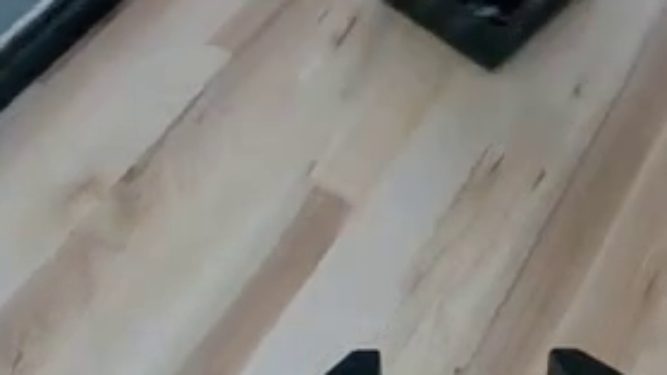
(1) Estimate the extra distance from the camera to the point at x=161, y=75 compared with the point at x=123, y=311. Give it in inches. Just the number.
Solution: 3.6
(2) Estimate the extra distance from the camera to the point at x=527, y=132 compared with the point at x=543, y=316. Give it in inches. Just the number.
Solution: 2.7
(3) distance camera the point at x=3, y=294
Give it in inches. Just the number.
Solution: 16.9
